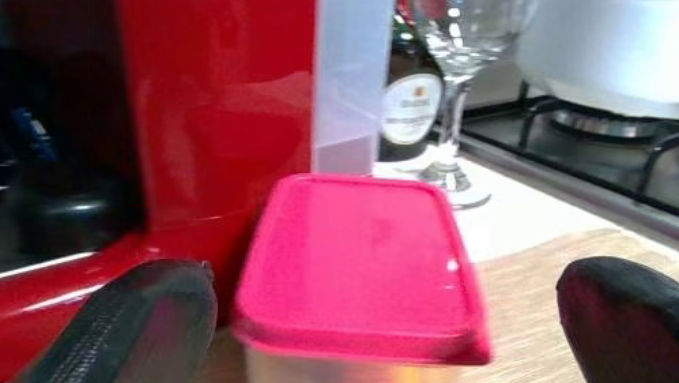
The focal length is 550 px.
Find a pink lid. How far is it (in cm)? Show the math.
Position in the image: (359, 273)
Endpoints: (246, 261), (474, 275)
Span in the image = sqrt((474 - 246)^2 + (275 - 261)^2) = 228 px
True span ≈ 6.7 cm
Distance = focal length * true span / span in the image = 550 * 6.7 / 228 = 16.2 cm
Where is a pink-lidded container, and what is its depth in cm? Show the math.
Position in the image: (359, 315)
Endpoints: (234, 332), (489, 346)
Span in the image = sqrt((489 - 234)^2 + (346 - 332)^2) = 255 px
True span ≈ 6.4 cm
Distance = focal length * true span / span in the image = 550 * 6.4 / 255 = 13.8 cm
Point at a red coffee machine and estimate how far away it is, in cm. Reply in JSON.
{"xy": [208, 34], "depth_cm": 18.0}
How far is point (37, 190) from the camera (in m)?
0.204
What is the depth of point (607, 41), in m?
0.393
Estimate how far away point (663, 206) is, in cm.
35.2
